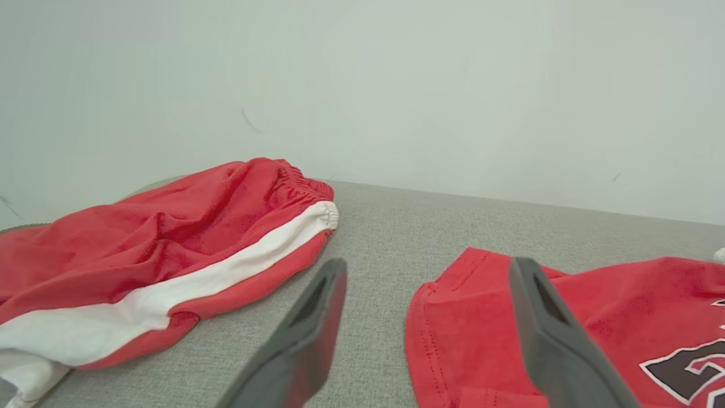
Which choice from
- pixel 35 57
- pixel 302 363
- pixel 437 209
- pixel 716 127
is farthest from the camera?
pixel 35 57

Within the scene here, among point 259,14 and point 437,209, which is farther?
point 259,14

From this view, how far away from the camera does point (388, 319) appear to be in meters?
0.255

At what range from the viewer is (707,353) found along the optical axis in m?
0.196

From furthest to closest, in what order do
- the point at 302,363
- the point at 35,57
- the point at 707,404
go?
the point at 35,57 → the point at 707,404 → the point at 302,363

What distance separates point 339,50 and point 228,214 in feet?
1.122

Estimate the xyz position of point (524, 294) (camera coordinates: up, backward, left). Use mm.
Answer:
(-20, -88, -36)

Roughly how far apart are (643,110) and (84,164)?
83.7 centimetres

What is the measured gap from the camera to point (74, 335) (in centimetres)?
21.2

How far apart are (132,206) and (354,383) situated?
0.692 feet

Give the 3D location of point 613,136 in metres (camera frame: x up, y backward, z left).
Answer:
(0.098, -0.559, -0.359)

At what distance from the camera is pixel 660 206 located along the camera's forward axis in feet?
1.910

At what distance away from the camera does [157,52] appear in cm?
61.6

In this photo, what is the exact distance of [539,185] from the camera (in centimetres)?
60.0

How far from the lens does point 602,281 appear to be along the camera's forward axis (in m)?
0.253

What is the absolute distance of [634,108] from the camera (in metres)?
0.541

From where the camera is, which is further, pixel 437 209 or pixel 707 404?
pixel 437 209

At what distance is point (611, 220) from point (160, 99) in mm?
618

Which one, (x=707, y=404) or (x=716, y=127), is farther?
(x=716, y=127)

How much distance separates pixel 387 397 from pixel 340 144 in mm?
458

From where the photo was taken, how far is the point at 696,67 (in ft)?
1.670

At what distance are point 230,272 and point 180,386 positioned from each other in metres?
0.072

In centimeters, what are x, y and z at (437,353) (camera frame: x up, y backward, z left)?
(-8.2, -22.0, -4.1)
